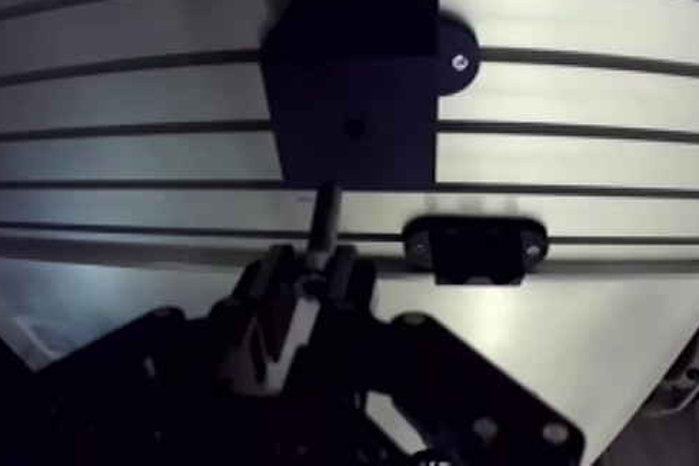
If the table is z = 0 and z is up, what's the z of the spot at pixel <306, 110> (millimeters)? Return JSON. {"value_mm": 70}
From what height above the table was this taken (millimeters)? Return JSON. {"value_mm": 262}
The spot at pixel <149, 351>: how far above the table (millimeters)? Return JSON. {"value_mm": 206}
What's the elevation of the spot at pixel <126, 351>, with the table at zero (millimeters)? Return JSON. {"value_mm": 209}
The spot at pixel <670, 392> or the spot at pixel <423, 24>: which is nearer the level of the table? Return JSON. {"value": "spot at pixel <670, 392>"}
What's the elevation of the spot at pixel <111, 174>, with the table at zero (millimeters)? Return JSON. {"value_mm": 0}
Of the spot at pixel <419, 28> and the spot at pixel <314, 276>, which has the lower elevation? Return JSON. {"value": "spot at pixel <419, 28>"}
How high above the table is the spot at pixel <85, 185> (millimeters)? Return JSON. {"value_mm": 0}
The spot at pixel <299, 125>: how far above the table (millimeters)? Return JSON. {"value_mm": 70}
